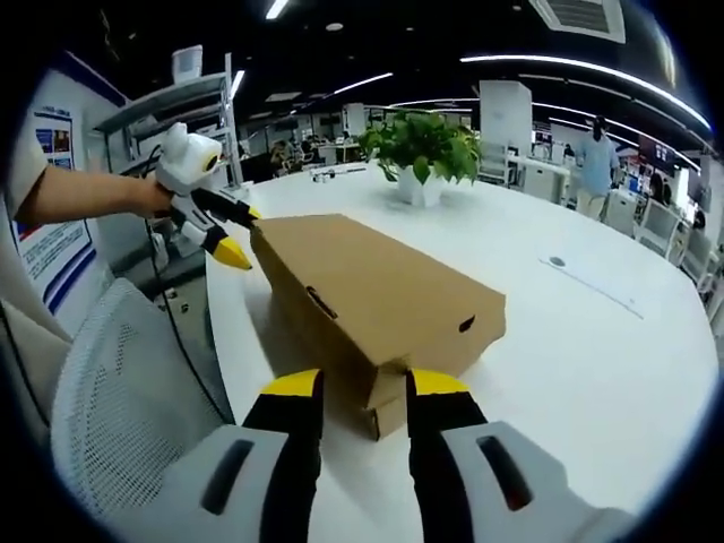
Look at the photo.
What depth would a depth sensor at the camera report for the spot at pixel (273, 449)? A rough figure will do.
50 millimeters

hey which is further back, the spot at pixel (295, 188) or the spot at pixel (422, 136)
the spot at pixel (295, 188)

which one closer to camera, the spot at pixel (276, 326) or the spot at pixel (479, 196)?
the spot at pixel (276, 326)

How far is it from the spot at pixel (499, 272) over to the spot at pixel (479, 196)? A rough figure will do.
540 millimeters

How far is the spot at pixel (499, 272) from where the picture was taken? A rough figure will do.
378 millimeters

